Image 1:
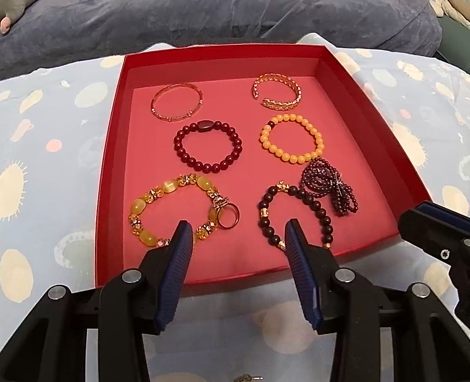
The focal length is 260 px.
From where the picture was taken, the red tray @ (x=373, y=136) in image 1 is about 22.9 cm away.
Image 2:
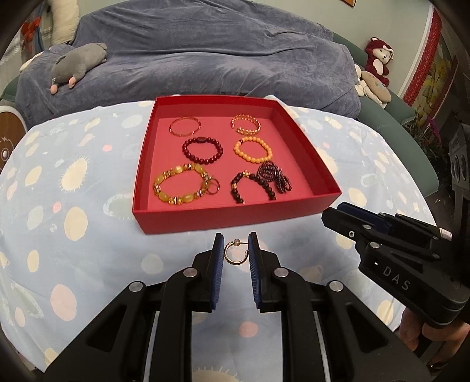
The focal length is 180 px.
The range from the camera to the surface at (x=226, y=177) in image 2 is 25.1 cm.
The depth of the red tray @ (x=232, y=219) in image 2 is 19.0 cm.
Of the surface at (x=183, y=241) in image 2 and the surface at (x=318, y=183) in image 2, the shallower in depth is the surface at (x=183, y=241) in image 2.
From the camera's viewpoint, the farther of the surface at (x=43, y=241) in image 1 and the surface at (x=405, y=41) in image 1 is the surface at (x=405, y=41) in image 1.
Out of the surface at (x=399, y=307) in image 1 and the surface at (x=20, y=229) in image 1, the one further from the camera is the surface at (x=20, y=229) in image 1.
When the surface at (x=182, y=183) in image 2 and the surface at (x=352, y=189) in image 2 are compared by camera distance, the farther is the surface at (x=352, y=189) in image 2.
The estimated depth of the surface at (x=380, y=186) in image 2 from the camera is 31.7 cm.
